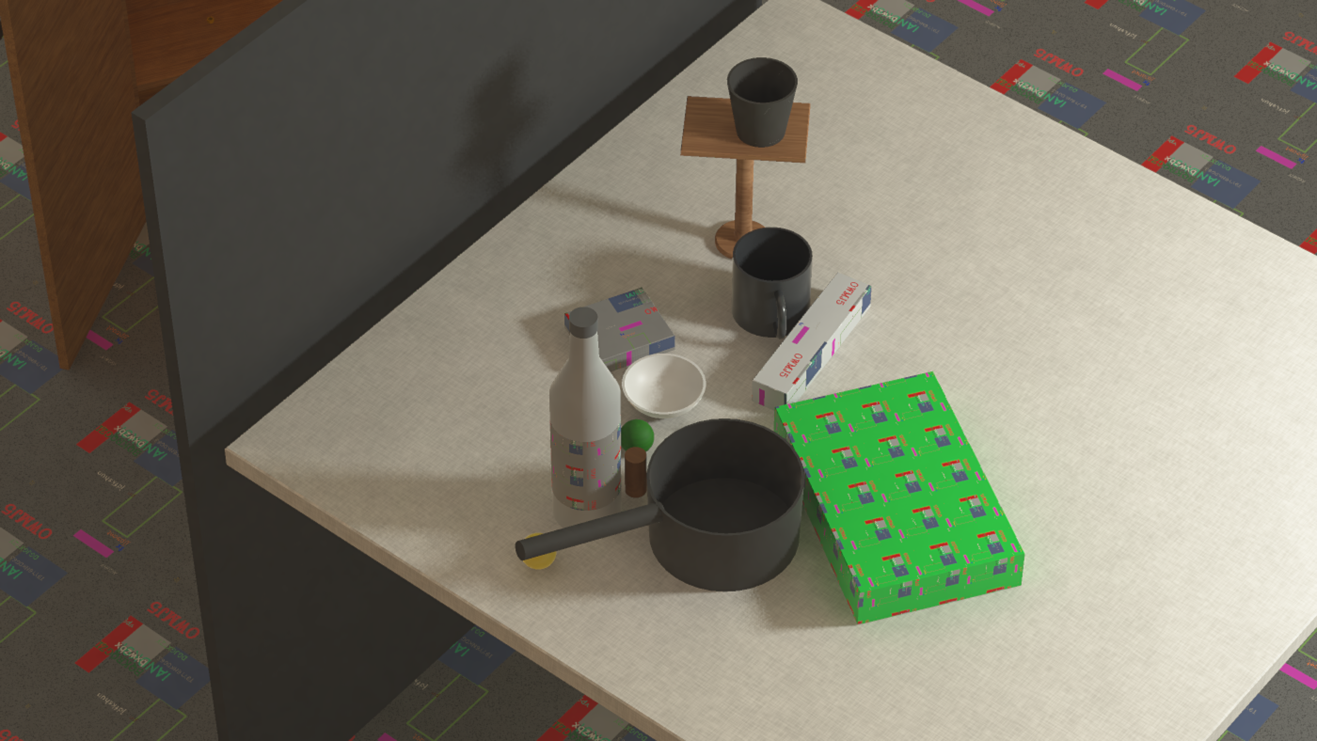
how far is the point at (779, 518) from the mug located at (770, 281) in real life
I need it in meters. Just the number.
0.36
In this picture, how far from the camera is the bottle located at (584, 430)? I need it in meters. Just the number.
3.83
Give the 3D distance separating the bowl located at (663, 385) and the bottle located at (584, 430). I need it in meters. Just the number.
0.29
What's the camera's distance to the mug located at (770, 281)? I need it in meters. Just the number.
4.10
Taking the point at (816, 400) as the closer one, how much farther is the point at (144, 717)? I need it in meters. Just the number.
0.72
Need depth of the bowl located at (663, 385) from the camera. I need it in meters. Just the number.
4.10
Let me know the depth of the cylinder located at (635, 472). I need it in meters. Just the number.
3.96
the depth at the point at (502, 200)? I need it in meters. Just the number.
4.38
